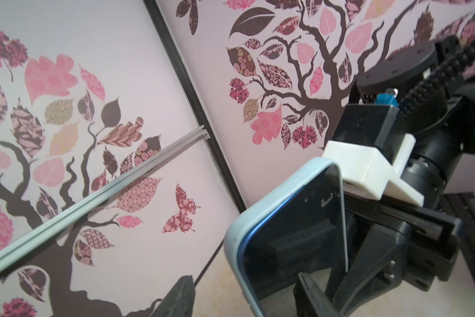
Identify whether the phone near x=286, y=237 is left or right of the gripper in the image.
right

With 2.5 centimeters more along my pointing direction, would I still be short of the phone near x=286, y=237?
nope

